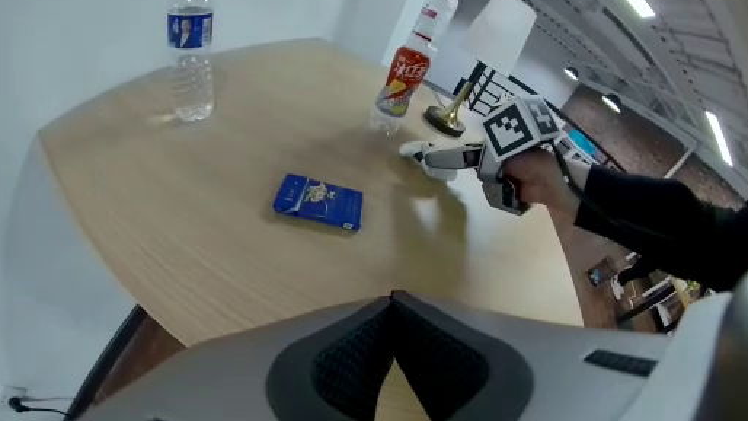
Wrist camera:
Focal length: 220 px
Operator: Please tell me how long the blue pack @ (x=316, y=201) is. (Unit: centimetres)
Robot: Approximately 10.5 centimetres.
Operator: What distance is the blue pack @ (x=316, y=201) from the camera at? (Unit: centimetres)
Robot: Roughly 25.5 centimetres from the viewpoint.
